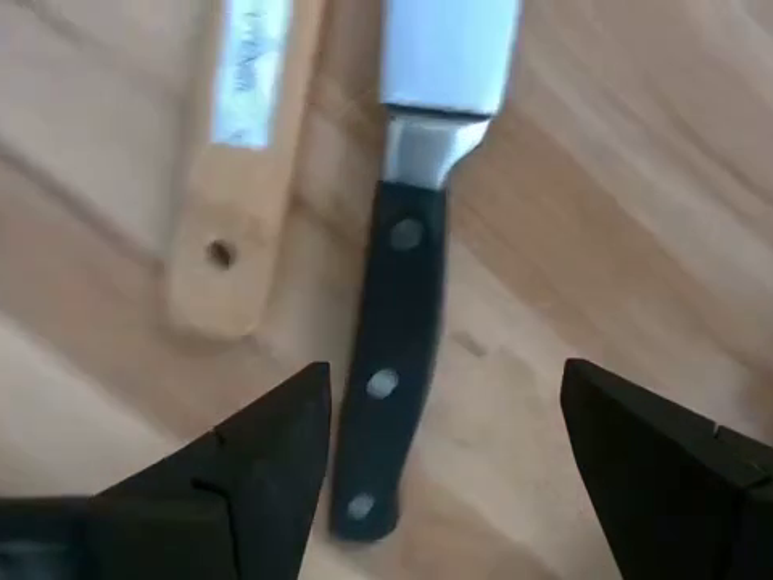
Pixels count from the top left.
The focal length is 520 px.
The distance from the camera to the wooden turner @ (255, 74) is 11.5 cm.
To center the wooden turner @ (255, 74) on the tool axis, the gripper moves 4.4 cm left and 6.0 cm up.
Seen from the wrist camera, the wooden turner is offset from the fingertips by 4.4 cm left.
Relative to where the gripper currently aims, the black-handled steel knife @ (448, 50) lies 0.2 cm left and 6.4 cm up.
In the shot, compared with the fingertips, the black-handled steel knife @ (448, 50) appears higher.
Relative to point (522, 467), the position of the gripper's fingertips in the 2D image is higher.
